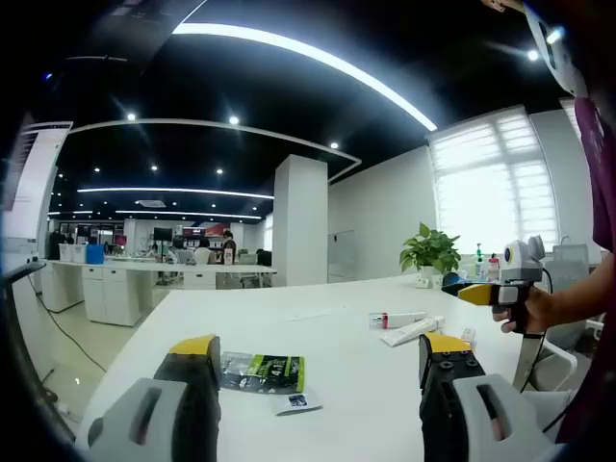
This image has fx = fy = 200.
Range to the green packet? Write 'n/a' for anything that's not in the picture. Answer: 0.27 meters
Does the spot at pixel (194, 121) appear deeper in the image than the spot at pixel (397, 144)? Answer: no
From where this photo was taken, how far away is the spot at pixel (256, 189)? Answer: 4.81 meters
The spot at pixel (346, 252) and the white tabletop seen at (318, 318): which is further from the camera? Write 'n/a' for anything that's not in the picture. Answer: the spot at pixel (346, 252)
